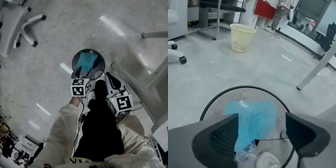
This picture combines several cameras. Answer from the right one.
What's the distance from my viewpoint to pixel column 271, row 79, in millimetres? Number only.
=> 669
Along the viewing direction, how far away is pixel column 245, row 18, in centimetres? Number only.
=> 148.4
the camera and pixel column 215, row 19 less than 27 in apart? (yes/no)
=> no
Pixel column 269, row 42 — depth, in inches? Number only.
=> 52.2
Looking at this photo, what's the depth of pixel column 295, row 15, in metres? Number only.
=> 1.826
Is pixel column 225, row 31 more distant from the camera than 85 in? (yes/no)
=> no
